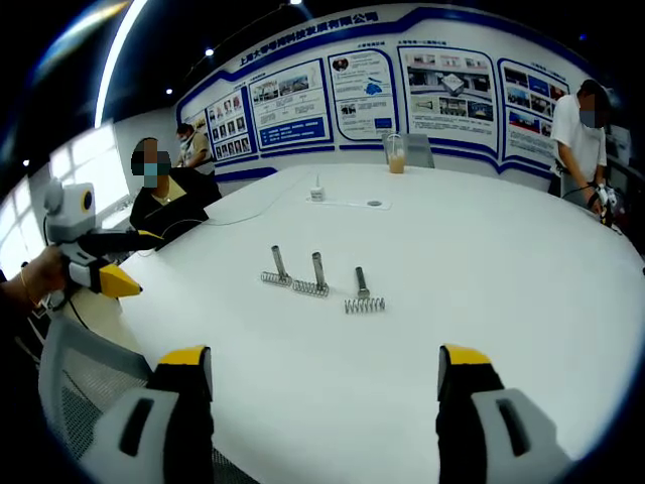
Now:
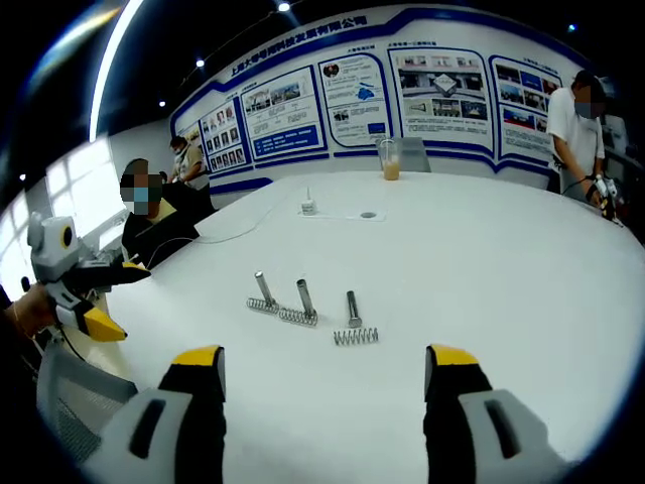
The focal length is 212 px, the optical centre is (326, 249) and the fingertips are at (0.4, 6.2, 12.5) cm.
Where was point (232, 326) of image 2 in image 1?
[243, 299]
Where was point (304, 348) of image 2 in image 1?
[314, 318]
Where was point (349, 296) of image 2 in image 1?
[358, 271]
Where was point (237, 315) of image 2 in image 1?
[249, 289]
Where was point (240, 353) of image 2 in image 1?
[248, 327]
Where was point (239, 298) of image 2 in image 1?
[252, 273]
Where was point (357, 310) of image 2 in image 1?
[365, 283]
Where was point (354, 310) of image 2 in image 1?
[362, 283]
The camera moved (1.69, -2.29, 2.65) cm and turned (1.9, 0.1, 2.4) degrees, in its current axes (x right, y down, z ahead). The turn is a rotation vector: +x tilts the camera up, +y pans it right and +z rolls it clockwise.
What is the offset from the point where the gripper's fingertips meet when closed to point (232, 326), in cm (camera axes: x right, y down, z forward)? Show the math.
Match in image 1: (243, 299)
Lens distortion: too large to triangulate
Estimated depth ~ 27.6 cm
Right of the camera ~ -13.8 cm
Down from the camera ~ 11.3 cm
From the fingertips = (right, down, depth) - fingertips = (-13.8, 11.3, 27.6) - (0.4, 6.2, 12.5) = (-14.2, 5.1, 15.1) cm
Between the fingers? no
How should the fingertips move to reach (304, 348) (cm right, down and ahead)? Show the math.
Match in image 1: (314, 318)
Lens distortion: too large to triangulate
Estimated depth ~ 23.3 cm
Right of the camera ~ -2.5 cm
Down from the camera ~ 11.8 cm
From the fingertips = (right, down, depth) - fingertips = (-2.5, 11.8, 23.3) - (0.4, 6.2, 12.5) = (-2.9, 5.6, 10.8) cm
Between the fingers? no
